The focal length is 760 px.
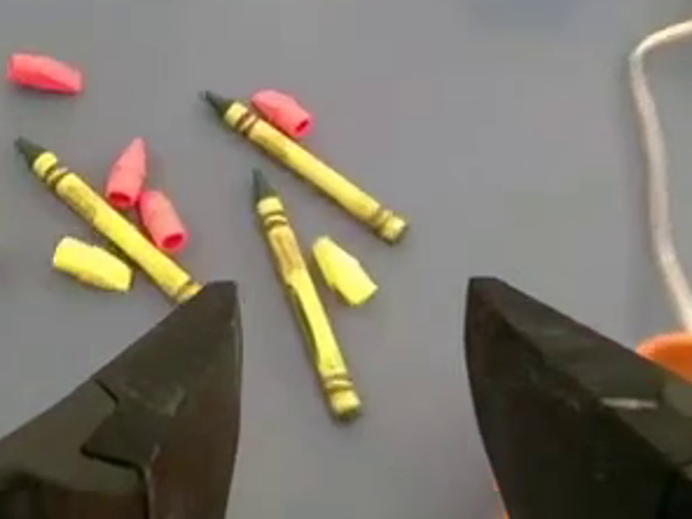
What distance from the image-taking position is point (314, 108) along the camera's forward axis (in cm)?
30.1

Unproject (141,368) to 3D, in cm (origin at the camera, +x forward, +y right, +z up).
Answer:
(7.7, -2.1, -1.1)

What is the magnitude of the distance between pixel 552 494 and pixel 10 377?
7.22 inches

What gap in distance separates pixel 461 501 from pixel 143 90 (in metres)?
0.182

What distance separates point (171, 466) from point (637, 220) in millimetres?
295

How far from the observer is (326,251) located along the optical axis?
266 millimetres

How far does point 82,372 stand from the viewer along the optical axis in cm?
22.9

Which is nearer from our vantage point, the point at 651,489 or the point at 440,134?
the point at 651,489

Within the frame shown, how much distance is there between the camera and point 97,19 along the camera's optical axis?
0.944ft

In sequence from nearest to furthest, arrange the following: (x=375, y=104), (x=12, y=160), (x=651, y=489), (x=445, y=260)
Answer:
(x=651, y=489) → (x=12, y=160) → (x=445, y=260) → (x=375, y=104)

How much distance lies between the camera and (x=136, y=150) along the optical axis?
258 mm

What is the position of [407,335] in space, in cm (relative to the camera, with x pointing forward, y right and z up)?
(27.0, 2.1, -2.6)

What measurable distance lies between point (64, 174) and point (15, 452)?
0.665 ft

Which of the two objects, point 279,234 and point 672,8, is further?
point 672,8

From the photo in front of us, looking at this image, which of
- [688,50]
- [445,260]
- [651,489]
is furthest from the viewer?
[688,50]

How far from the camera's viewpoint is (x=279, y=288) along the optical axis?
0.262m

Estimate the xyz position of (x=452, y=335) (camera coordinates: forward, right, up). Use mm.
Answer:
(275, 37, -26)

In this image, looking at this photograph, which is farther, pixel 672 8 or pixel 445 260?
pixel 672 8

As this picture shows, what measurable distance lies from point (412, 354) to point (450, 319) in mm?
21

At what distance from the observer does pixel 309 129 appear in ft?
0.969

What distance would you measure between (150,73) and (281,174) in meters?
0.064

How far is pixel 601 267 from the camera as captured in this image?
31.0cm

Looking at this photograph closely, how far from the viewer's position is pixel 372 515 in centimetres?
23.9
